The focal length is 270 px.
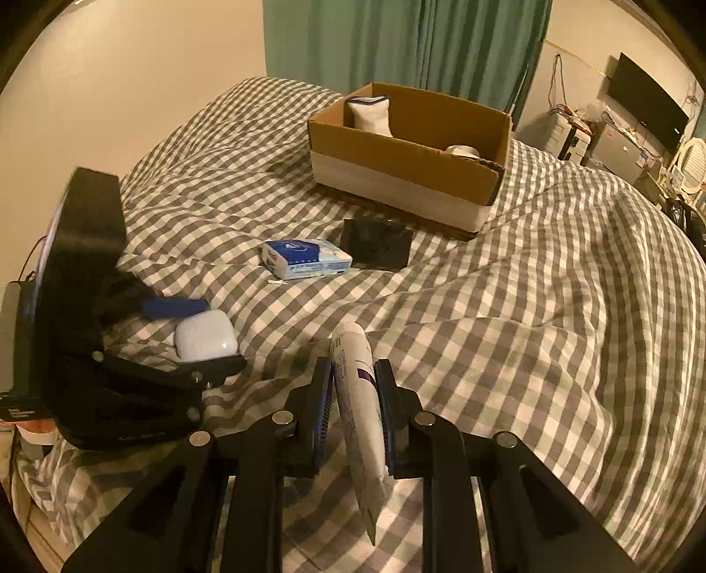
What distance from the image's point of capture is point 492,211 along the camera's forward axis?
324 mm

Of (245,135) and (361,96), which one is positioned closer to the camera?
(361,96)

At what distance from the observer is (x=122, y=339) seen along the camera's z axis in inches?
6.24

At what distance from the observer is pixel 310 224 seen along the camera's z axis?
299mm

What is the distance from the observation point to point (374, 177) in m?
0.275

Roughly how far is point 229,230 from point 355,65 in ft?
4.906

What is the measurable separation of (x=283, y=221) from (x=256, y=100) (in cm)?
35.9

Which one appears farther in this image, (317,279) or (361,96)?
(361,96)

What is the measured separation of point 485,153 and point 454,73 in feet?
6.842

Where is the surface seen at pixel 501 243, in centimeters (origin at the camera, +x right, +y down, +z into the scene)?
(15.9, -5.7, 25.7)

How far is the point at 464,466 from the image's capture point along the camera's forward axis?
0.052m

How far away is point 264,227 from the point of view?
0.912 ft

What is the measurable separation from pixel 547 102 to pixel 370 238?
222.8 centimetres

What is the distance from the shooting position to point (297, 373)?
162mm

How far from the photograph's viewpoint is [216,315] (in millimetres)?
189

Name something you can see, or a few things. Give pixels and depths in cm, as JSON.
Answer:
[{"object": "tissue pack", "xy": [307, 259], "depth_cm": 22.7}, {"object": "cardboard box", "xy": [397, 176], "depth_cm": 26.2}, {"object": "white tube", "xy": [358, 397], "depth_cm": 8.8}]

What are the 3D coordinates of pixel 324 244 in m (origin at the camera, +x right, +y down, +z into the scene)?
(-0.028, -0.049, 0.258)

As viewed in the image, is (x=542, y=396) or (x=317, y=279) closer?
(x=542, y=396)
